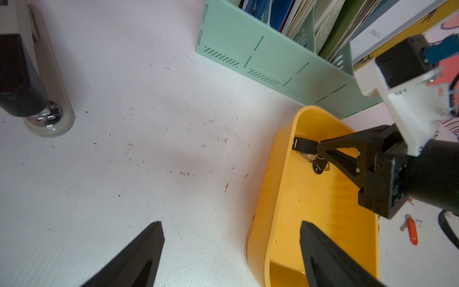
<question>If the end effector travels 40 cm straight along where it's pointed, does it stop short of the mint green file organizer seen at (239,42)?</question>
<answer>no</answer>
<question>Is 10 cm more than the distance from the fingertips to the yellow storage box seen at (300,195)?</question>
<answer>no</answer>
<question>How far apart sideways are the gripper tips and the mint green file organizer, and in what direction in centimeters? Positive means right.</question>
<answer>+1.4</answer>
<question>How far vertically does the mint green file organizer sit from the gripper's forward line, in the gripper's own frame in centimeters? Positive means up.</question>
<answer>+10.2</answer>
